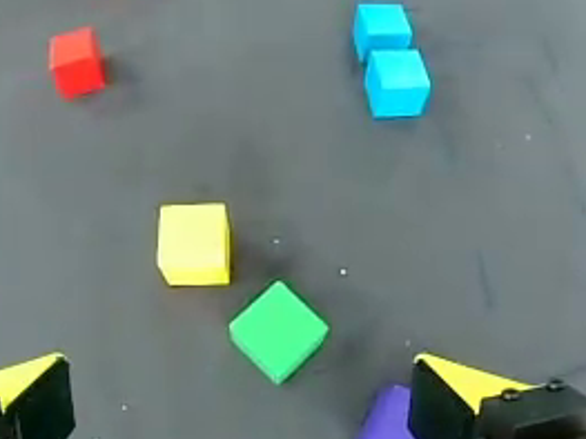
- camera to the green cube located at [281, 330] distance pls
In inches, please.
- Close to 7.4 inches.
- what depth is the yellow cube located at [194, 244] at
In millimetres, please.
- The yellow cube located at [194, 244] sits about 207 millimetres away.
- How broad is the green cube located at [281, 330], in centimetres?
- Something like 3.3 centimetres.
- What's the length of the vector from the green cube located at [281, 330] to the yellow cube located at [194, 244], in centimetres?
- Somewhere around 5.4 centimetres.
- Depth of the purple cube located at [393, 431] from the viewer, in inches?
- Close to 6.4 inches.
